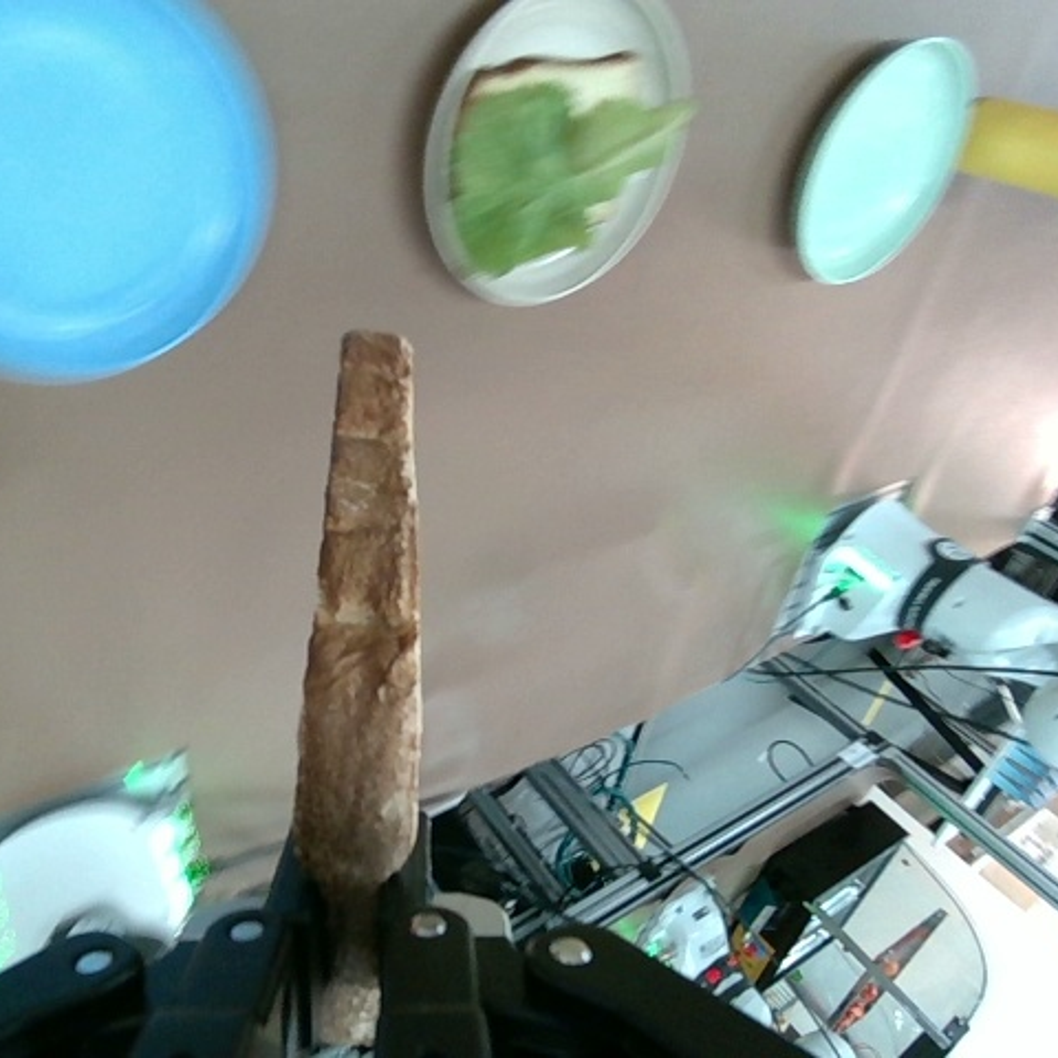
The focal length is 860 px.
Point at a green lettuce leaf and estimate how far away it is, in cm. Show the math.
Location: (532, 164)
Edges: (556, 86), (591, 236)
Size in the image = sqrt((591 - 556)^2 + (236 - 86)^2) = 154 px
Real size ≈ 10.4 cm
Distance = focal length * real size / size in the image = 860 * 10.4 / 154 = 58.1 cm
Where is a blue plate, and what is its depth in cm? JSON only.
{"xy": [38, 177], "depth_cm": 41.1}
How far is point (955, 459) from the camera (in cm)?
121.3
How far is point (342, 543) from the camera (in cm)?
15.0
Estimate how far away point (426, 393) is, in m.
0.625
